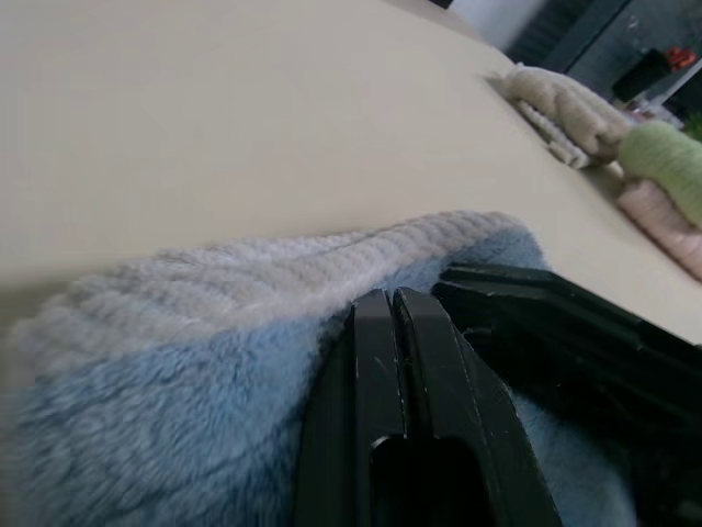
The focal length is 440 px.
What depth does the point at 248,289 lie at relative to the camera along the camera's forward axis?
73 millimetres

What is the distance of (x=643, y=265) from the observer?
0.342 m

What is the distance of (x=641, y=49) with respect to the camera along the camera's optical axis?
105.2 cm

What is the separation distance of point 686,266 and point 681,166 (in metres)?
0.094

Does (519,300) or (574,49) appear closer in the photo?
(519,300)

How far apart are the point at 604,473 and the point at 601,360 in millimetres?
31

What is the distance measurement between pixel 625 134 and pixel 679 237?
112 mm

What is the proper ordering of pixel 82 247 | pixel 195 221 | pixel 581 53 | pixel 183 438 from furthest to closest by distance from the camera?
1. pixel 581 53
2. pixel 195 221
3. pixel 82 247
4. pixel 183 438

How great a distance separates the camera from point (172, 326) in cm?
6.3

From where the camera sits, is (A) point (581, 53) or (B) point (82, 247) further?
(A) point (581, 53)

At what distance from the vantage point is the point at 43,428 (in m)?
0.060

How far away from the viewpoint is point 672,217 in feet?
1.293

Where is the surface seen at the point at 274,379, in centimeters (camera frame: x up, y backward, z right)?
(-1.8, -6.7, -1.2)

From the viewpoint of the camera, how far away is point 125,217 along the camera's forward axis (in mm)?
107

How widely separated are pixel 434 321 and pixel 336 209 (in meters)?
0.091

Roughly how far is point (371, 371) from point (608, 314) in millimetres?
76

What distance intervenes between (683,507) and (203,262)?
129 millimetres

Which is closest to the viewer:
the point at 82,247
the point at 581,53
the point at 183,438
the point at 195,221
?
the point at 183,438

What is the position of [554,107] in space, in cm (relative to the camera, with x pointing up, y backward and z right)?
(16.0, -43.4, 20.5)

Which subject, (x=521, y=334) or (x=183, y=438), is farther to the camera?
(x=521, y=334)

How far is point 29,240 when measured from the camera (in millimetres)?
90

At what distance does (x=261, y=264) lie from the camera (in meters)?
0.087

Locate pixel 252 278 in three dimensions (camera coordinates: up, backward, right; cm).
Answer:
(-0.2, -7.7, -1.8)
